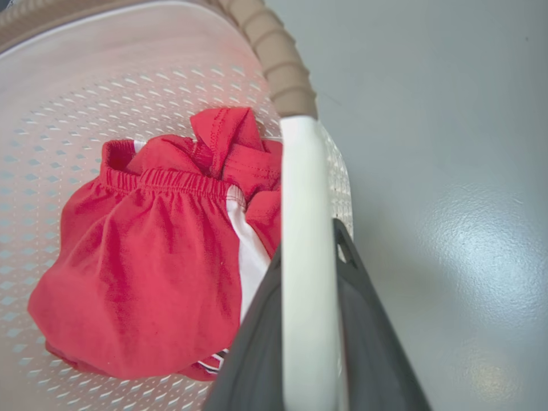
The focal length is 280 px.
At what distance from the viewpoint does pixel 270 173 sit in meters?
0.172

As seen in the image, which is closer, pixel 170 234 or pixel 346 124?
pixel 170 234

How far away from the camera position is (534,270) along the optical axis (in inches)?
5.46

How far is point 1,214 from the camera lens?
225 mm

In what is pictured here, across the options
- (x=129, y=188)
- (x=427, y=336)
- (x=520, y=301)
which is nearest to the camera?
(x=520, y=301)

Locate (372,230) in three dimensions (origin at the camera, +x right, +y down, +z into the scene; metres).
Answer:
(0.068, 0.017, 0.183)

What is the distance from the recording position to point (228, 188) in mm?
171

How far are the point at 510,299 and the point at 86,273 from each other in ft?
0.798

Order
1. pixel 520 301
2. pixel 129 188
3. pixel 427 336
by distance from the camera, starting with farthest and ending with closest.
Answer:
pixel 129 188, pixel 427 336, pixel 520 301

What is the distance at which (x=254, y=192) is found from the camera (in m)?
0.173

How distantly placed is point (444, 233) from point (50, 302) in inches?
9.59

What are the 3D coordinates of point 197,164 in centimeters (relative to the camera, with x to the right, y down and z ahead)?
(-4.7, -2.6, 18.3)

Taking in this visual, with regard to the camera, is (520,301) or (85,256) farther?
(85,256)

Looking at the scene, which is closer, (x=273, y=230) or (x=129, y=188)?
(x=273, y=230)

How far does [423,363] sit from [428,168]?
0.413 ft

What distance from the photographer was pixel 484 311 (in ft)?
0.495

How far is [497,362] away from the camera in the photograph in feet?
0.482

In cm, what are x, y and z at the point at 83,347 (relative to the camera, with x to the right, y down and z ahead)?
(-10.8, 8.1, 16.7)

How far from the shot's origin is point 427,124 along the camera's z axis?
16.9 cm

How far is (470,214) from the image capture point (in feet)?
0.512

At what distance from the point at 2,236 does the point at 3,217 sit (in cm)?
1.4

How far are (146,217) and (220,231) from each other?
4.4 centimetres

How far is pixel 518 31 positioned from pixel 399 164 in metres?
0.103
